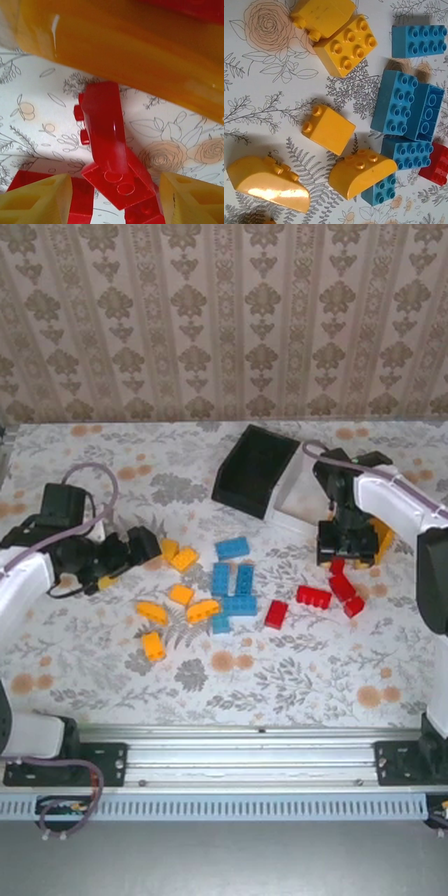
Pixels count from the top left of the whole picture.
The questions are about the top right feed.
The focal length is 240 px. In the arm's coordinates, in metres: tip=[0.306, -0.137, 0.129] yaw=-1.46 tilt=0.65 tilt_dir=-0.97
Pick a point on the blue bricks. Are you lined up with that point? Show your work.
Blue bricks: pixel (394, 102)
Spot straight below the gripper: (252, 126)
Gap right in the image ≈ 0.136 m
Gap up in the image ≈ 0.006 m
Image right, in the arm's axes = (cos(yaw), sin(yaw)) = (cos(-1.46), sin(-1.46)) = (0.111, -0.994)
Image up, in the arm's axes = (-sin(yaw), cos(yaw)) = (0.994, 0.111)
Move = gap right × image right + gap up × image up = 0.136 × (0.111, -0.994) + 0.006 × (0.994, 0.111) = (0.021, -0.135) m
Goal = tip + move = (0.306, -0.137) + (0.021, -0.135) = (0.327, -0.272) m
Length of the move = √(0.021² + (-0.135)²) = 0.137 m
Lined up (within 0.02 m)? 0.137 ≥ 0.02, so no
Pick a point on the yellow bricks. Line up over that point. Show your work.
Yellow bricks: pixel (345, 44)
Spot straight below the gripper: (252, 126)
Gap right in the image ≈ 0.073 m
Gap up in the image ≈ 0.062 m
Image right, in the arm's axes = (cos(yaw), sin(yaw)) = (cos(-1.46), sin(-1.46)) = (0.111, -0.994)
Image up, in the arm's axes = (-sin(yaw), cos(yaw)) = (0.994, 0.111)
Move = gap right × image right + gap up × image up = 0.073 × (0.111, -0.994) + 0.062 × (0.994, 0.111) = (0.070, -0.066) m
Goal = tip + move = (0.306, -0.137) + (0.070, -0.066) = (0.376, -0.203) m
Length of the move = √(0.070² + (-0.066)²) = 0.096 m
Already lined up (within 0.02 m)? 0.096 ≥ 0.02, so no
